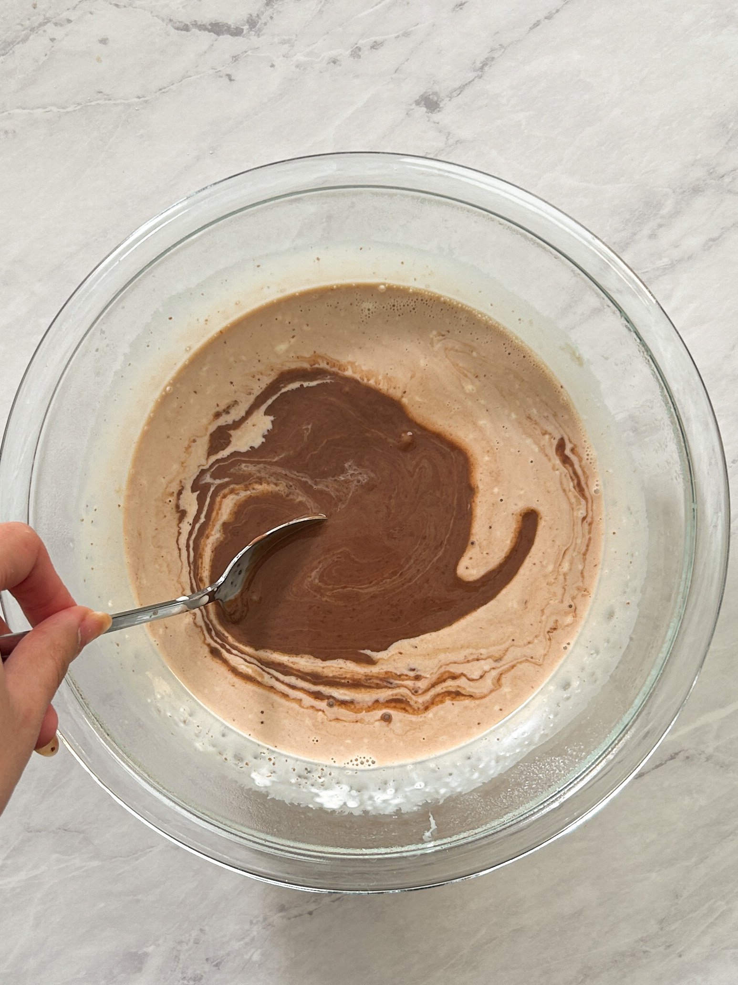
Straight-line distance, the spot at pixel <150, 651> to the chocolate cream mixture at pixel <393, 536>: 0.088 metres.
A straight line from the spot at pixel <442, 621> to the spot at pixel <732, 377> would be 0.119 metres long.
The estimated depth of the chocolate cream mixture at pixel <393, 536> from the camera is 0.342 metres.
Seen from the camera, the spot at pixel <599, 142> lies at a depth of 0.332 metres.
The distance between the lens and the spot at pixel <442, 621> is 0.344 metres.
